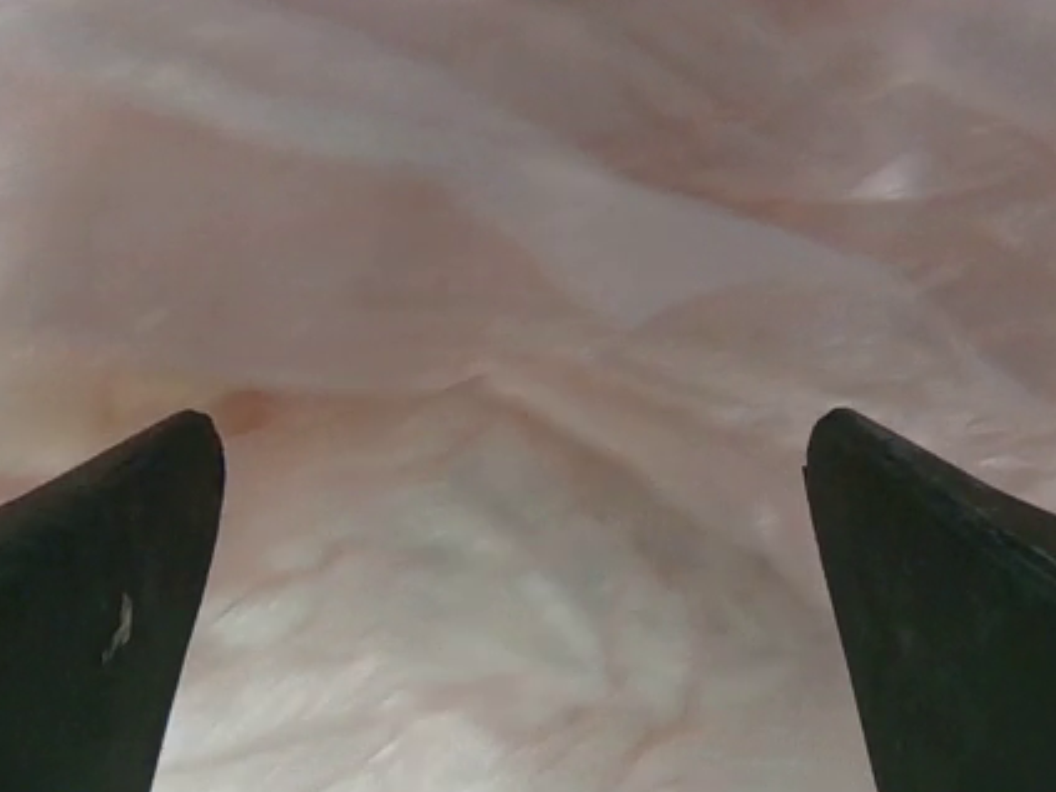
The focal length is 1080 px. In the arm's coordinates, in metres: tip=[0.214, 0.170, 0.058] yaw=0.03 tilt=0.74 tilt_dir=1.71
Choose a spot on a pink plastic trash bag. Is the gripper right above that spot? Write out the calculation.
Pink plastic trash bag: at (534, 85)
Spot straight below the gripper: (544, 361)
Error right in the picture ≈ -0.001 m
Error up in the picture ≈ 0.051 m
Picture right, in the arm's axes = (cos(yaw), sin(yaw)) = (cos(0.03), sin(0.03)) = (1.000, 0.030)
Picture up, in the arm's axes = (-sin(yaw), cos(yaw)) = (-0.030, 1.000)
Move = error right × picture right + error up × picture up = -0.001 × (1.000, 0.030) + 0.051 × (-0.030, 1.000) = (-0.003, 0.051) m
New position = tip + move = (0.214, 0.170) + (-0.003, 0.051) = (0.211, 0.221) m
Length of the move = √((-0.003)² + 0.051²) = 0.051 m
Lined up (within 0.02 m)? 0.051 ≥ 0.02, so no
